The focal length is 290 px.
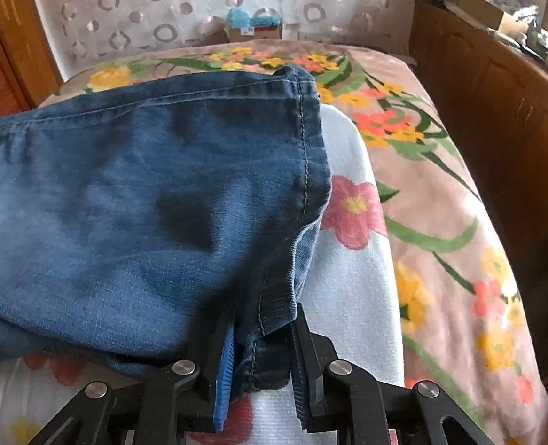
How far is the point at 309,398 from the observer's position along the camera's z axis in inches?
2.58

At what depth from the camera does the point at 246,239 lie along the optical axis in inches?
5.03

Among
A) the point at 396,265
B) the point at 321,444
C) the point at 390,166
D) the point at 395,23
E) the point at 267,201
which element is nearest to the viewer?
the point at 321,444

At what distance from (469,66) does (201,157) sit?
147.2cm

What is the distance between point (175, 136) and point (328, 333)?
0.476ft

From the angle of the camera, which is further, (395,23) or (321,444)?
(395,23)

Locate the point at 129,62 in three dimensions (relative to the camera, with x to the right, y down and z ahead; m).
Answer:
(-0.614, -0.712, 1.004)

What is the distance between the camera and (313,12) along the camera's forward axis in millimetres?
1400

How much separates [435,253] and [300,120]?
15.30 inches

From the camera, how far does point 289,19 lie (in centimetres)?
145.9

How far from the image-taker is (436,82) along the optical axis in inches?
51.93

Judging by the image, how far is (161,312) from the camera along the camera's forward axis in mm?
105

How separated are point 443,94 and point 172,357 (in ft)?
5.56

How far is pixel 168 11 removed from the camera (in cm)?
135.8

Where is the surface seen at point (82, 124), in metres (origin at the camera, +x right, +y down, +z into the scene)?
(-0.155, -0.083, 0.188)

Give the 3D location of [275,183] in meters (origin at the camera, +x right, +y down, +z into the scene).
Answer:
(0.001, -0.019, 0.145)

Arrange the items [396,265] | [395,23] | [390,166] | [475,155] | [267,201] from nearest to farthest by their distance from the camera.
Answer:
[267,201] < [396,265] < [390,166] < [475,155] < [395,23]

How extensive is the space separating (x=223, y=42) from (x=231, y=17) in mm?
196

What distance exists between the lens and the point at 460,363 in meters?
0.32

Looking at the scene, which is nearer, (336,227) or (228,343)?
(228,343)

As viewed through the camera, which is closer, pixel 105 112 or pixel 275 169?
pixel 275 169

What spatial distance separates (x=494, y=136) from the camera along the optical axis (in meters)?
0.93

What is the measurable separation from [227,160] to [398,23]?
6.355ft
